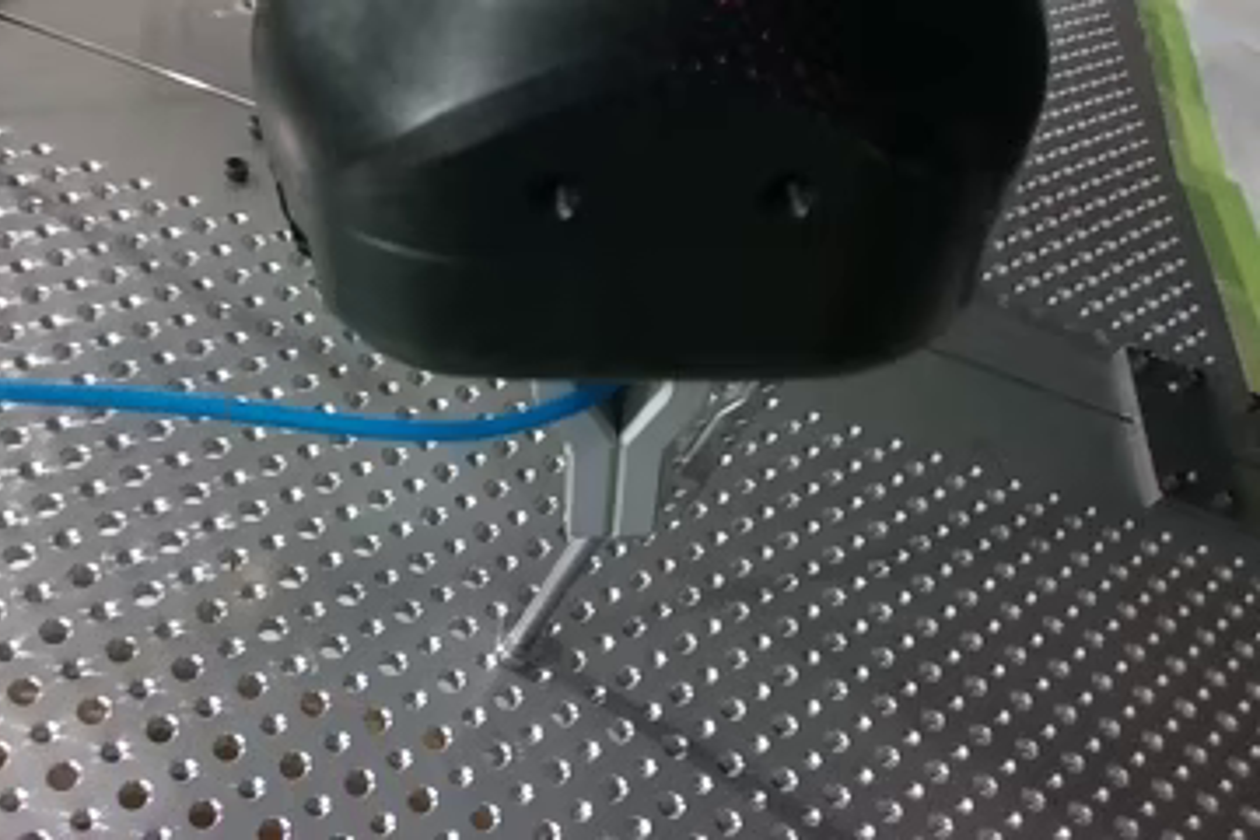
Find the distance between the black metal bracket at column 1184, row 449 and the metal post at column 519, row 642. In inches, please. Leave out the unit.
14.8

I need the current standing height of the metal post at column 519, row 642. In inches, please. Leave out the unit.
2.8

